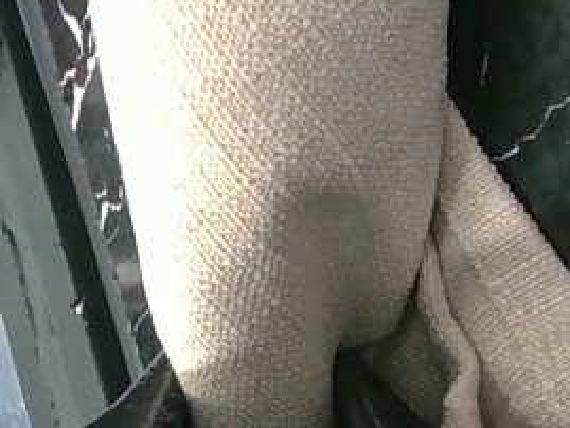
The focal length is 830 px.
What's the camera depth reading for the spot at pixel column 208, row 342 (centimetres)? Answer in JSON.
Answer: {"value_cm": 11.1}
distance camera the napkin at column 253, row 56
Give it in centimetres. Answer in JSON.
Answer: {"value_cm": 10.3}
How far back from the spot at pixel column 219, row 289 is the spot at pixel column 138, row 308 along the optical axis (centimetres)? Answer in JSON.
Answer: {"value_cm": 13.7}
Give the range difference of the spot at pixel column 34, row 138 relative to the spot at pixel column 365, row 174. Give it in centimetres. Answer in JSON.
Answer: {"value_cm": 20.1}
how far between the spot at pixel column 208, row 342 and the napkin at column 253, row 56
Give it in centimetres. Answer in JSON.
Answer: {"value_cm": 3.8}
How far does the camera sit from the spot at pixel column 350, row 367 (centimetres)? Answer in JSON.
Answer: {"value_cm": 12.1}
